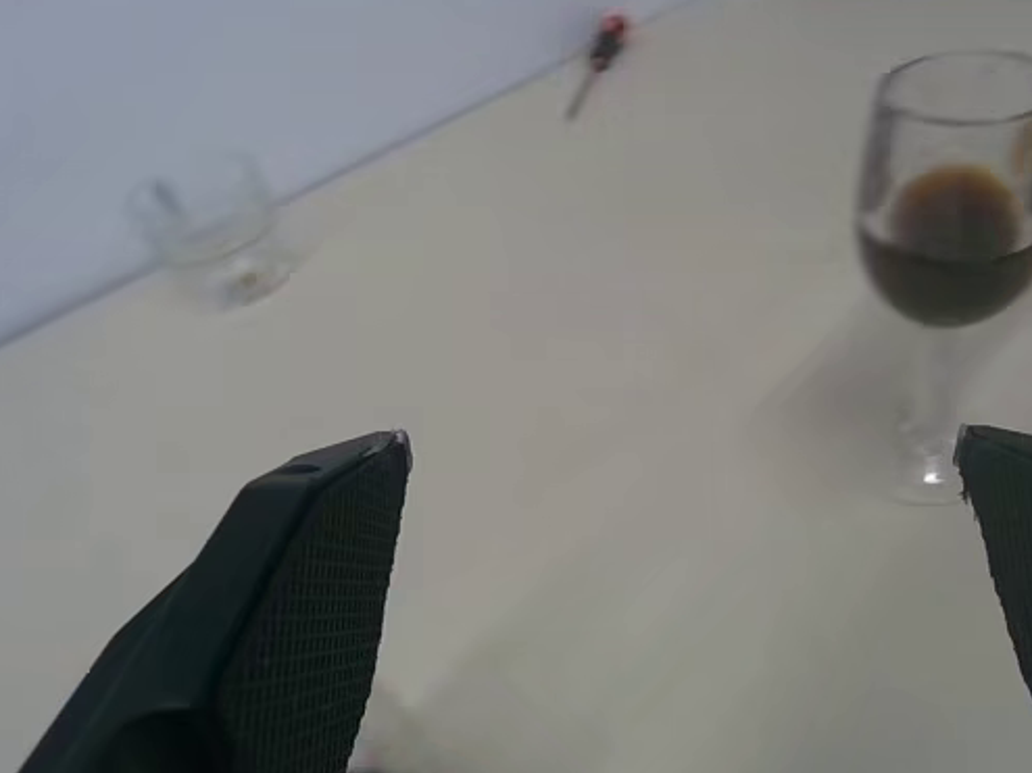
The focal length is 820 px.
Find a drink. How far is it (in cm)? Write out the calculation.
Position in the image: (949, 263)
Opposite edges: (882, 294), (1019, 203)
Span in the image = sqrt((1019 - 882)^2 + (294 - 203)^2) = 164 px
Actual span: about 5.5 cm
Depth = focal length * actual span / span in the image = 820 * 5.5 / 164 = 27.5 cm
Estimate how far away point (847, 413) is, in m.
0.383
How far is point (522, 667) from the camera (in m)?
0.309
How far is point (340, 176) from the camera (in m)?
0.629
